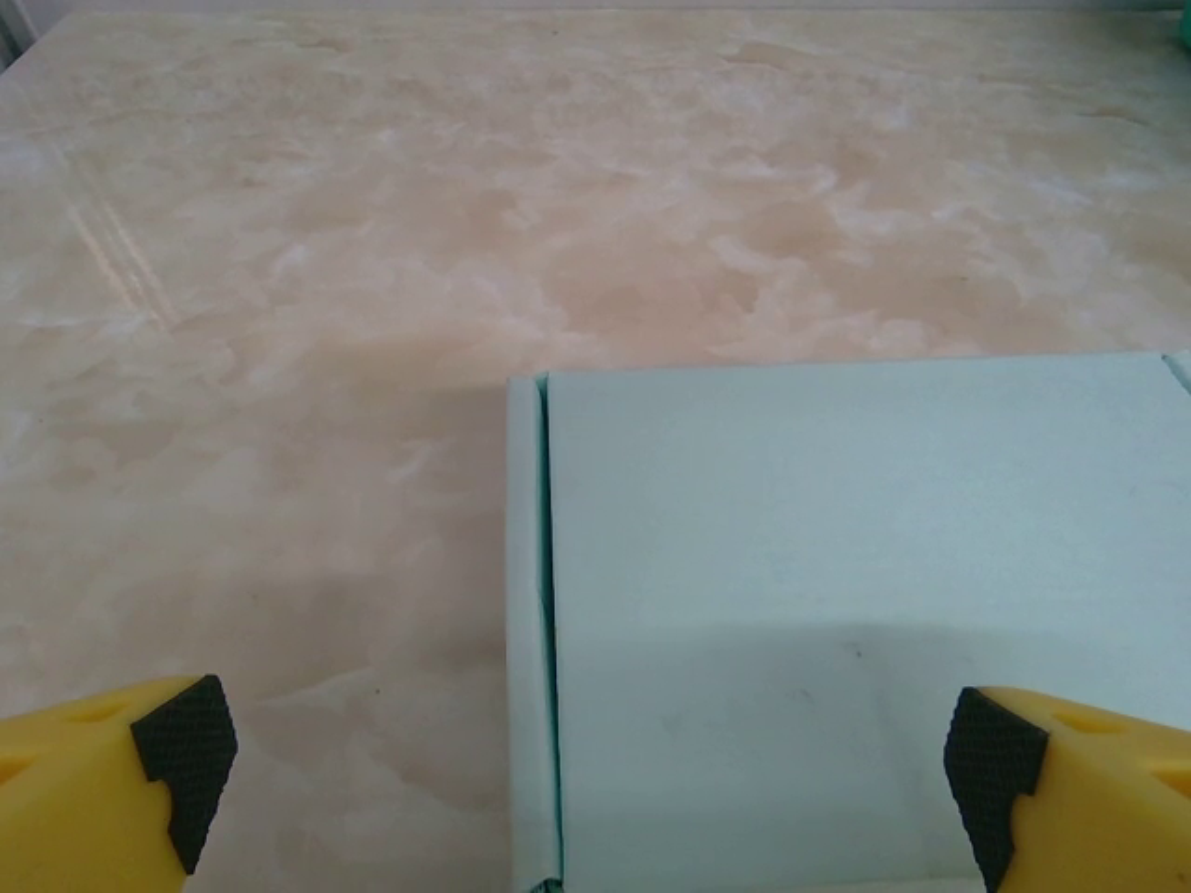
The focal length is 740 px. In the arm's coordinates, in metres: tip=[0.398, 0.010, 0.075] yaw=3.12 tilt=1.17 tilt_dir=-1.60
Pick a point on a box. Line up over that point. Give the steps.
Box: at (771, 562)
Going straight down, the gripper lands at: (585, 767)
Error right in the picture ≈ 0.032 m
Error up in the picture ≈ 0.036 m
Picture right, in the arm's axes = (cos(yaw), sin(yaw)) = (cos(3.12), sin(3.12)) = (-1.000, 0.022)
Picture up, in the arm's axes = (-sin(yaw), cos(yaw)) = (-0.022, -1.000)
Move = error right × picture right + error up × picture up = 0.032 × (-1.000, 0.022) + 0.036 × (-0.022, -1.000) = (-0.033, -0.035) m
New position = tip + move = (0.398, 0.010) + (-0.033, -0.035) = (0.365, -0.025) m
Distance to move = √((-0.033)² + (-0.035)²) = 0.048 m
Lined up already (within 0.02 m)? 0.048 ≥ 0.02, so no
